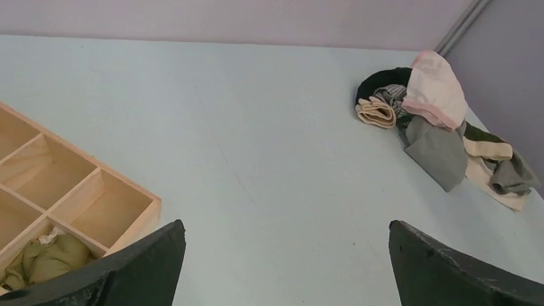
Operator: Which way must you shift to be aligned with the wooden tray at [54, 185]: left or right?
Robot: Left
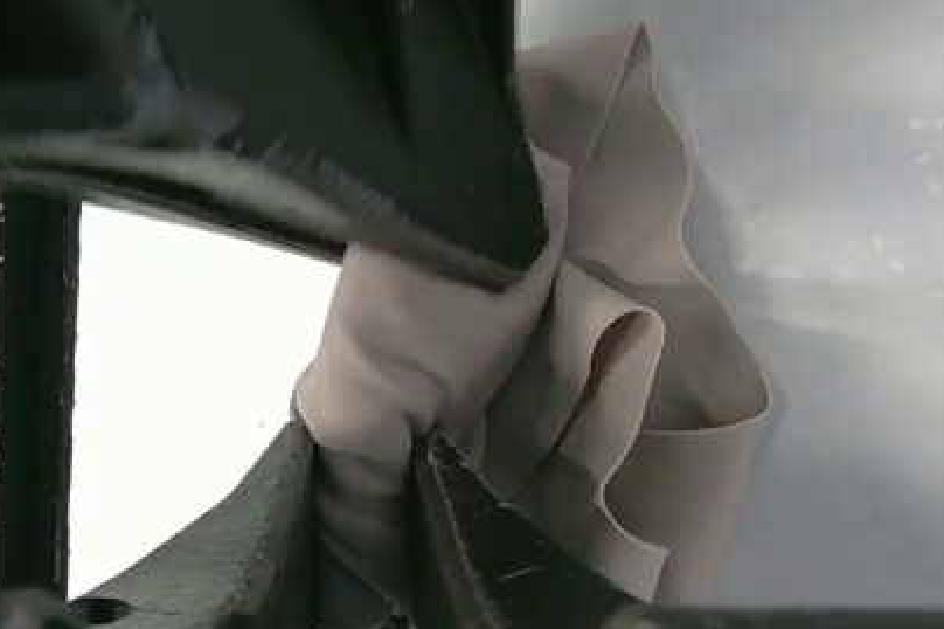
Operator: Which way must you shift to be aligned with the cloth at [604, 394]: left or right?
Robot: Right
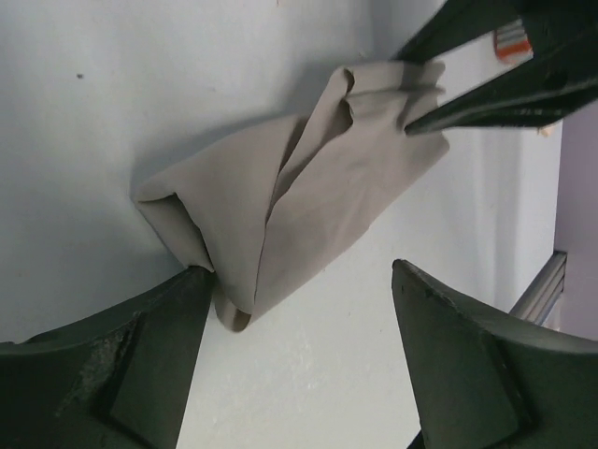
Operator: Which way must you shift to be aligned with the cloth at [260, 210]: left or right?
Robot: Left
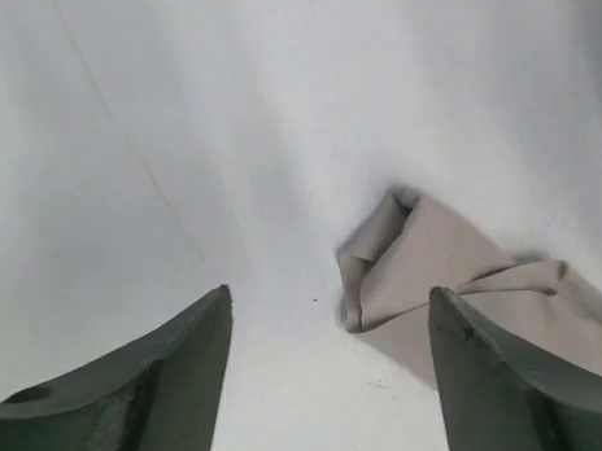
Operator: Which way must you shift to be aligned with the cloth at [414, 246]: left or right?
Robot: Right
